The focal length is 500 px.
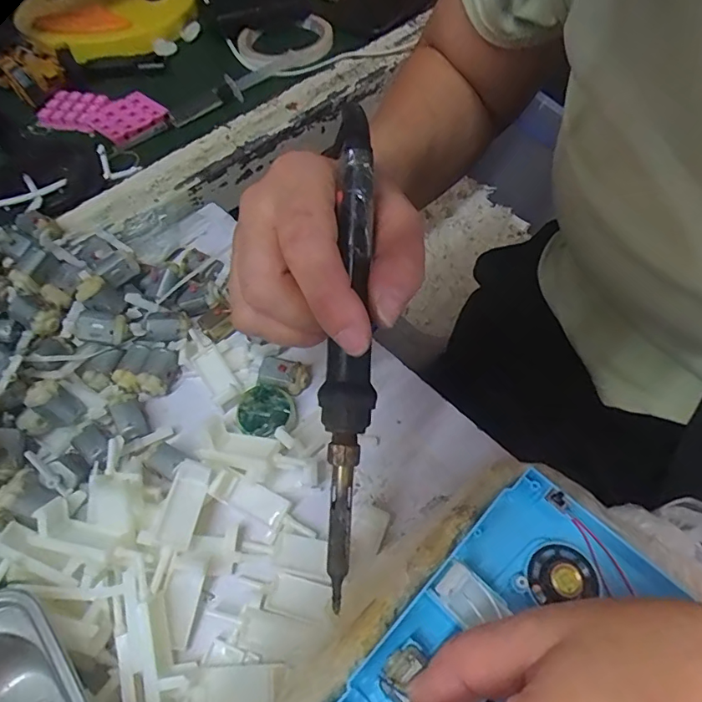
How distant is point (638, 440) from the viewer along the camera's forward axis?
1.119 ft

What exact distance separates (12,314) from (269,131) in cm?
24.4

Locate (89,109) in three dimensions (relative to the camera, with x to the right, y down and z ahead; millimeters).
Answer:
(-243, -223, 450)

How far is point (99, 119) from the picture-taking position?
0.44 metres

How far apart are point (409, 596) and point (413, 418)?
107mm

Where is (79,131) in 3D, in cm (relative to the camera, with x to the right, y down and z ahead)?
(-24.6, -19.9, 44.0)

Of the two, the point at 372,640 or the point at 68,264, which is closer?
the point at 372,640

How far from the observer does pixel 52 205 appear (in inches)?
14.51

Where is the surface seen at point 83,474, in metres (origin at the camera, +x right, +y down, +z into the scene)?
(-0.142, 0.065, 0.263)

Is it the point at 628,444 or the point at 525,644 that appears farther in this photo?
the point at 628,444

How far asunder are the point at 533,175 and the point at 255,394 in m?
1.11

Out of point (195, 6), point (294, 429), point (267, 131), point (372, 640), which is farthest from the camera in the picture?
point (195, 6)

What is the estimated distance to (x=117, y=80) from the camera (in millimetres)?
486

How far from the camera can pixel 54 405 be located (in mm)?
269

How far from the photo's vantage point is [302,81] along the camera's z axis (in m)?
0.46

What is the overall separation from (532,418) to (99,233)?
1.151 ft

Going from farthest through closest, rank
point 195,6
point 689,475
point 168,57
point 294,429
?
point 195,6 → point 168,57 → point 689,475 → point 294,429

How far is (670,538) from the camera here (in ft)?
0.76

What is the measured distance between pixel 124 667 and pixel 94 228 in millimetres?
284

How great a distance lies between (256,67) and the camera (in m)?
0.46

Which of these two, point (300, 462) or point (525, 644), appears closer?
point (525, 644)

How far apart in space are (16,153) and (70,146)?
0.06m

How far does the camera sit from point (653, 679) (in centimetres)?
12.3
